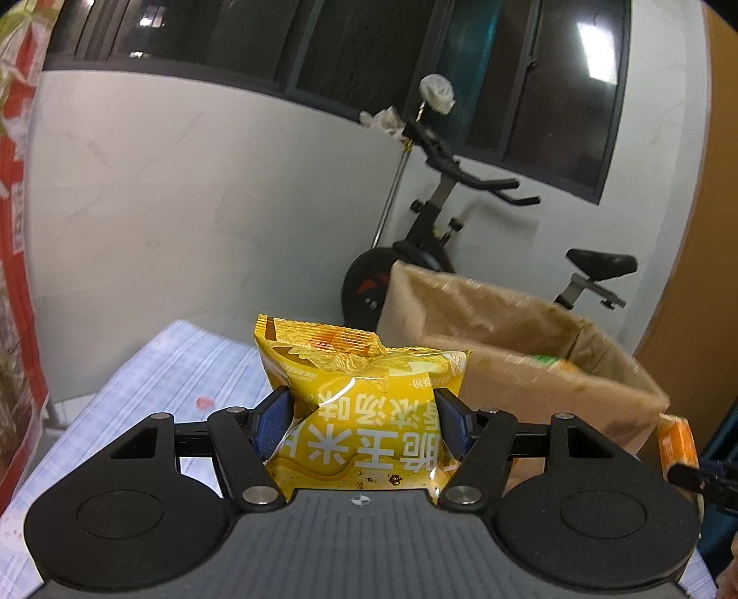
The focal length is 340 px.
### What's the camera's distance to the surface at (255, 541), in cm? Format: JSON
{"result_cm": 4}

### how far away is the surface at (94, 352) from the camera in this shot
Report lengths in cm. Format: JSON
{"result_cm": 87}

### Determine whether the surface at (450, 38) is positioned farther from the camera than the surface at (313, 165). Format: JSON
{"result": true}

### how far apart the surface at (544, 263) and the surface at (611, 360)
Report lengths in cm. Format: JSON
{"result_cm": 109}

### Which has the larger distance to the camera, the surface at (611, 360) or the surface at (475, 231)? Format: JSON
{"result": "surface at (475, 231)"}

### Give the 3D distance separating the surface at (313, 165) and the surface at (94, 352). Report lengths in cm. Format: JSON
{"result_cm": 104}

